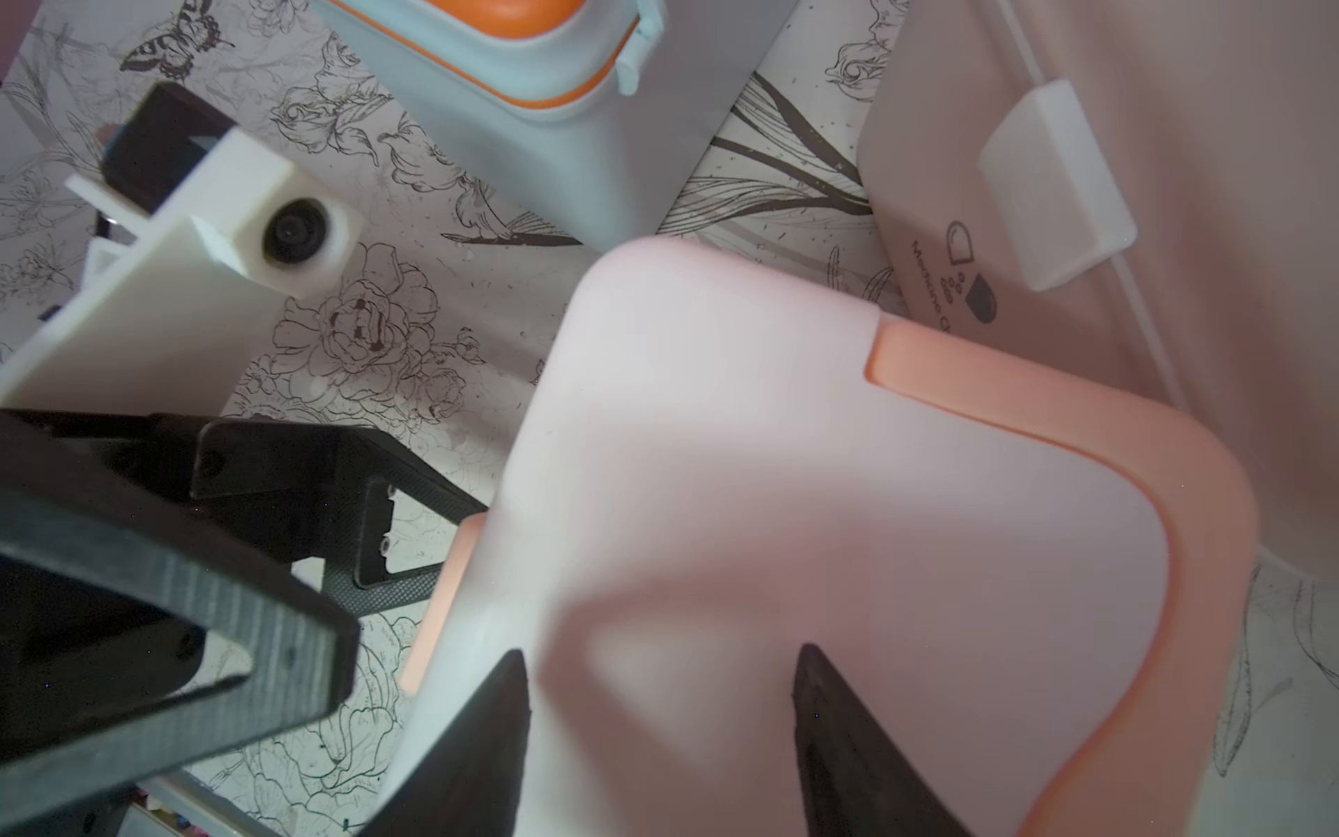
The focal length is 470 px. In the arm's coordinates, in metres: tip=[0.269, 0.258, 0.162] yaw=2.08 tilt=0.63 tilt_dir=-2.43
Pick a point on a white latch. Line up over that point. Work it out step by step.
White latch: pixel (1062, 207)
Where the gripper would land: (664, 667)
Error right in the image ≈ 0.102 m
Error up in the image ≈ 0.105 m
Image right, in the arm's axes = (cos(yaw), sin(yaw)) = (cos(2.08), sin(2.08)) = (-0.487, 0.873)
Image up, in the arm's axes = (-sin(yaw), cos(yaw)) = (-0.873, -0.487)
Move = error right × image right + error up × image up = 0.102 × (-0.487, 0.873) + 0.105 × (-0.873, -0.487) = (-0.141, 0.038) m
New position = tip + move = (0.269, 0.258) + (-0.141, 0.038) = (0.128, 0.296) m
Distance to move = √((-0.141)² + 0.038²) = 0.146 m
Already lined up (within 0.02 m)? 0.146 ≥ 0.02, so no
